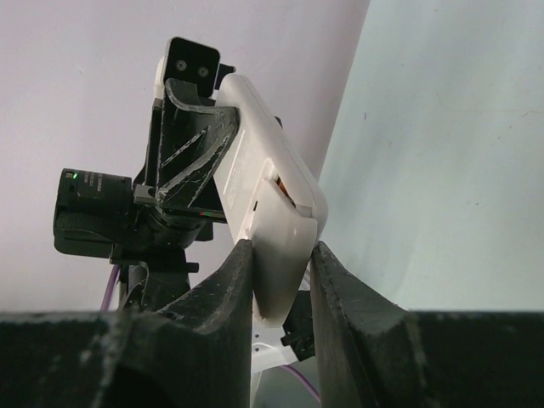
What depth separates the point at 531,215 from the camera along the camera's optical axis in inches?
14.62

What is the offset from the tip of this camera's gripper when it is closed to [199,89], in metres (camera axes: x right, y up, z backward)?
(-0.065, 0.113, -0.157)

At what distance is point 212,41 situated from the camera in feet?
2.13

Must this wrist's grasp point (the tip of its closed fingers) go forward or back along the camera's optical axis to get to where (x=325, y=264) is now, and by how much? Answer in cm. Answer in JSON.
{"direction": "back", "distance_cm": 3.7}

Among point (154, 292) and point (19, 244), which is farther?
point (19, 244)

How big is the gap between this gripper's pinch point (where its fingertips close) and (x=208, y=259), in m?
0.65

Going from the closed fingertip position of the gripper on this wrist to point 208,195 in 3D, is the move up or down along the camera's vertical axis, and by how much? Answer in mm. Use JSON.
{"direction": "up", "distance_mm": 23}

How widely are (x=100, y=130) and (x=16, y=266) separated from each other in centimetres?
27.6

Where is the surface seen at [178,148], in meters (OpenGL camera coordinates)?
(-0.060, 0.036, -0.239)

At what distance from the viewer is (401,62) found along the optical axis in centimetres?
57.5

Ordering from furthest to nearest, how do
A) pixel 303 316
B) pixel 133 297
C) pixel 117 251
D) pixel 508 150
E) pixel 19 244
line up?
pixel 19 244, pixel 303 316, pixel 508 150, pixel 133 297, pixel 117 251

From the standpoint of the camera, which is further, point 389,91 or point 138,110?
point 138,110

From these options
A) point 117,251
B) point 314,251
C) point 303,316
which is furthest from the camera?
point 303,316

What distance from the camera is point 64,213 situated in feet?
0.95

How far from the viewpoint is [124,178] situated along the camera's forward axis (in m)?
0.32

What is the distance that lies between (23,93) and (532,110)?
0.69 meters

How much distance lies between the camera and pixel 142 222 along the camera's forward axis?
12.51 inches

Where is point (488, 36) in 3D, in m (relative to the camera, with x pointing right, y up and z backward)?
(0.270, 0.209, -0.443)

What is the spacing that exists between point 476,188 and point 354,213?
0.23 m

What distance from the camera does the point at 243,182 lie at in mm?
168

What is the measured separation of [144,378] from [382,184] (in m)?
0.57

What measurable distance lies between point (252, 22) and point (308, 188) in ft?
2.06

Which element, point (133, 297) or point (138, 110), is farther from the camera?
point (138, 110)

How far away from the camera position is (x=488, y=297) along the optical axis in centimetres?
40.2

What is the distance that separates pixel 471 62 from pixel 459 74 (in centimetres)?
1.9

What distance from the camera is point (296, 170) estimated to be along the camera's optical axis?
13.8 centimetres

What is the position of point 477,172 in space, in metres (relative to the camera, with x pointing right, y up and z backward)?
(0.251, 0.039, -0.434)
